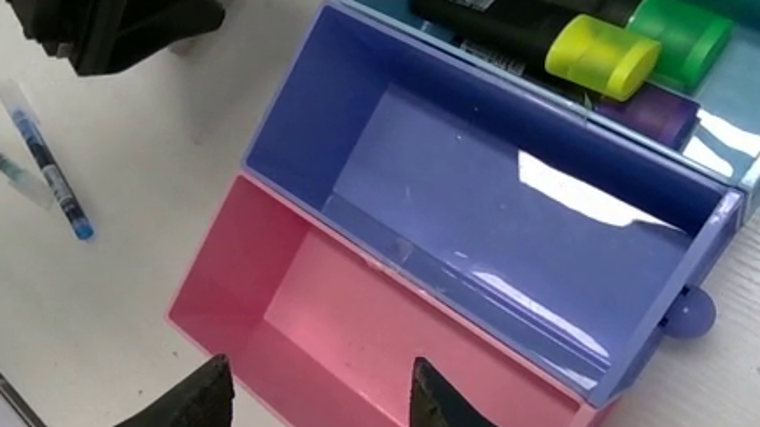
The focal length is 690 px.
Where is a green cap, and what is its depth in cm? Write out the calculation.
Pixel: (692, 35)
Opposite edges: (628, 23), (715, 60)
Size in pixels = sqrt((715 - 628)**2 + (60 - 23)**2) = 95 px
Real size ~ 3.4 cm
Distance = focal length * real size / size in pixels = 690 * 3.4 / 95 = 24.7 cm
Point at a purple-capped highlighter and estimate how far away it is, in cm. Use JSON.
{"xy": [657, 111], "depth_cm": 25.1}
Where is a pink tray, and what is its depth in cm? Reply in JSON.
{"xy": [323, 329], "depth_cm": 33.7}
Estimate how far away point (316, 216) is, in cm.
26.2
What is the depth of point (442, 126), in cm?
31.0
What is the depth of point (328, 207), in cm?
33.5
